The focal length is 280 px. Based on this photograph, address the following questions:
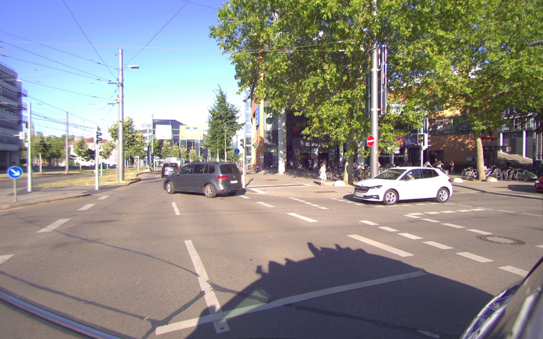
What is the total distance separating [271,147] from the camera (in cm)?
4752

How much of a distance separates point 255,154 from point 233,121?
28.5 m

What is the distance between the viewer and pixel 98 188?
1528cm

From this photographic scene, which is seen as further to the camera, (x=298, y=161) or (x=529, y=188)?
(x=298, y=161)

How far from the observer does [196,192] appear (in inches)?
568

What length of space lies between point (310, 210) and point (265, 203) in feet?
6.68

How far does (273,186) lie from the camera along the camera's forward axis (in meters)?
18.0

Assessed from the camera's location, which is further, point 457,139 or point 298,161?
point 457,139

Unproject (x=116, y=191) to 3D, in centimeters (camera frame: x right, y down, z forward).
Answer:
(-743, 123, 1384)

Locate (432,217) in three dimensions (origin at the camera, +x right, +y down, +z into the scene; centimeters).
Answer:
(453, 136, 773)

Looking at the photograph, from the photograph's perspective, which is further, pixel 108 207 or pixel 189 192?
pixel 189 192

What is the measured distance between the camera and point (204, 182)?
13075 mm

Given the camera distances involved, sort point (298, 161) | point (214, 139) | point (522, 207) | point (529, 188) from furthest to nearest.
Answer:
point (298, 161), point (214, 139), point (529, 188), point (522, 207)

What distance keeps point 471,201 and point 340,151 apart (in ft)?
123

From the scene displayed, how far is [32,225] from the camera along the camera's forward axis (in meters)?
6.50

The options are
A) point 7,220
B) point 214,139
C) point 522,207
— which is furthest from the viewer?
point 214,139

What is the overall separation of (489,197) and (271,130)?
3544 centimetres

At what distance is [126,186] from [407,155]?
46479 millimetres

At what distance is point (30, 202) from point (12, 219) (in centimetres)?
337

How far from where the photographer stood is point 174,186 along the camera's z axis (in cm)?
1413

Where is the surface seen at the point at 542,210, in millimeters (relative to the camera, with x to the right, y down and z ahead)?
(8624, 1346, 8813)

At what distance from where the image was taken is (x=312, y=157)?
40334 millimetres

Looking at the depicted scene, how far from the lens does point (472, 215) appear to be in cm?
809
